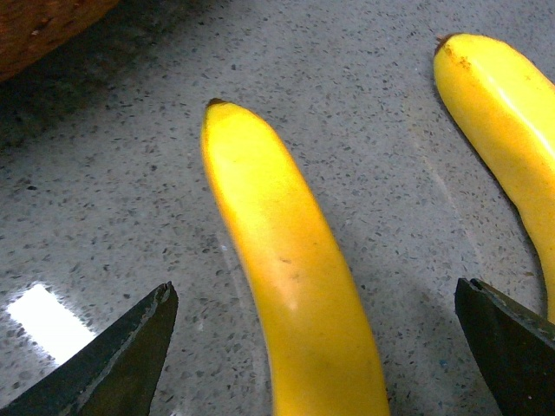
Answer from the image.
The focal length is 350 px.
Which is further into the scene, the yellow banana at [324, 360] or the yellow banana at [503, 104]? the yellow banana at [503, 104]
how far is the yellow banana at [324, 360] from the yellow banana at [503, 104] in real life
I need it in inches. about 5.5 inches
